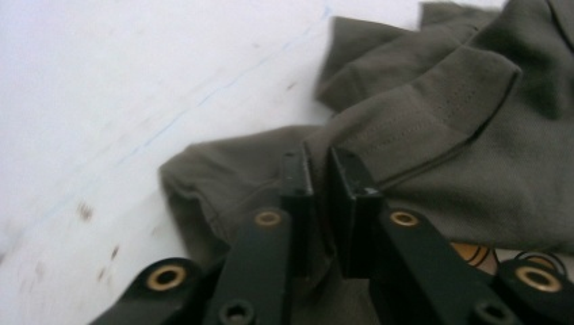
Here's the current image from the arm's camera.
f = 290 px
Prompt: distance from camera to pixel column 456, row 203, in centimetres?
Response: approximately 10.1 cm

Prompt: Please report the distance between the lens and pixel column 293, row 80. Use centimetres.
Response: approximately 16.3 cm

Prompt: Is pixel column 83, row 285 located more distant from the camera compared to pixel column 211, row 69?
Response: no

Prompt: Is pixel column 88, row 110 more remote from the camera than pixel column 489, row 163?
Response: yes

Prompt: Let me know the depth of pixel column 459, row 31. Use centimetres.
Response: approximately 15.3 cm

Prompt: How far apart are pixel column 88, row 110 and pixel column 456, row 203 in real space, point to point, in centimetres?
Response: approximately 17.0 cm

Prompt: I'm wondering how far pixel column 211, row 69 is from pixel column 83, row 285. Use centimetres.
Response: approximately 11.7 cm

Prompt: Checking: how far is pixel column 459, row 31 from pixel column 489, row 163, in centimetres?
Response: approximately 8.5 cm

